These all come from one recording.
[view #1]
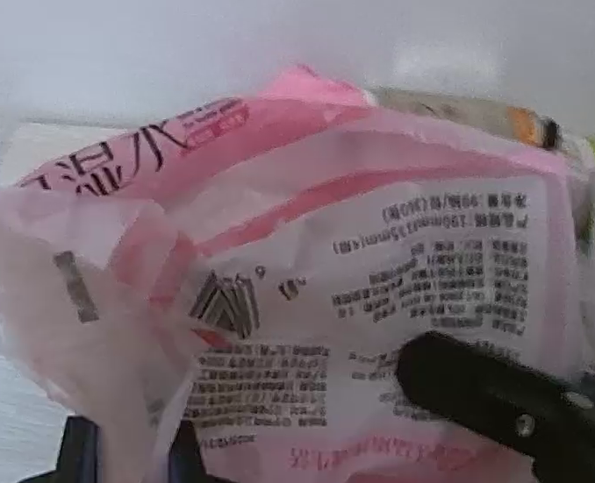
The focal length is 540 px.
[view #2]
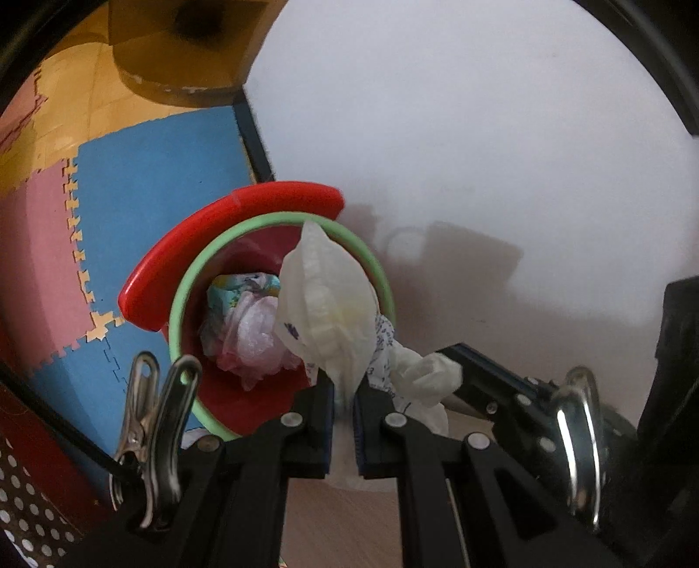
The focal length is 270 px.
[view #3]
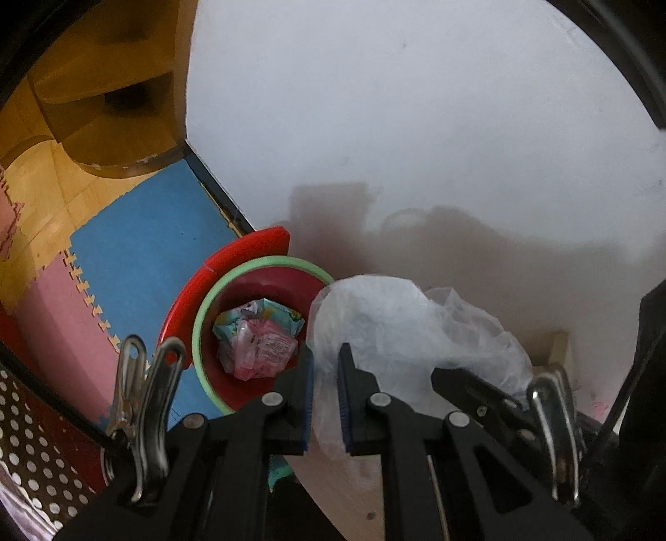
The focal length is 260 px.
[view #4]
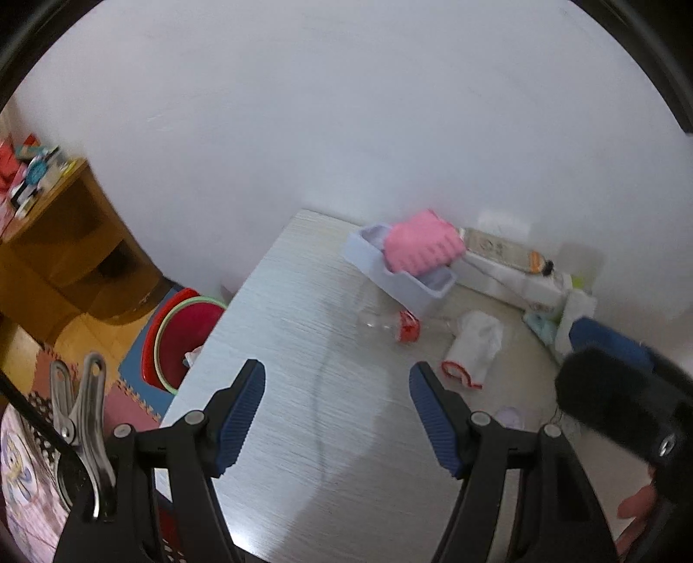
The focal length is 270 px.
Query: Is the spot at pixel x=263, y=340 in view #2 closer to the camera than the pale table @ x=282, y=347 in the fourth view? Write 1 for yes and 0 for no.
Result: 0
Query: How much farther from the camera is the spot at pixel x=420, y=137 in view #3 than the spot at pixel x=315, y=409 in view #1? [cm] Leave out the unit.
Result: 11.1
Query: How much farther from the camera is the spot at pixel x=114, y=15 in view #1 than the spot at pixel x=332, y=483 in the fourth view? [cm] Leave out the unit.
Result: 9.0
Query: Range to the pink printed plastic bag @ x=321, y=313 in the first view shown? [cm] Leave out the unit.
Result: 12.7
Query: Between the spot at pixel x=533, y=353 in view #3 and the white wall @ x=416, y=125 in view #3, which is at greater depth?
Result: spot at pixel x=533, y=353 in view #3
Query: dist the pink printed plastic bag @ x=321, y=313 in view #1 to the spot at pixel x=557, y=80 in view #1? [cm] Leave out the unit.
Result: 28.9
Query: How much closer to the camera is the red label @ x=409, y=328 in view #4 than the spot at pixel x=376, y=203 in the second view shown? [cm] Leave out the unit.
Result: 16.4
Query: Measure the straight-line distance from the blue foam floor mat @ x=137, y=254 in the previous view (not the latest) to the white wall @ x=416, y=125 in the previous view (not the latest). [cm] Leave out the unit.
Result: 82.4
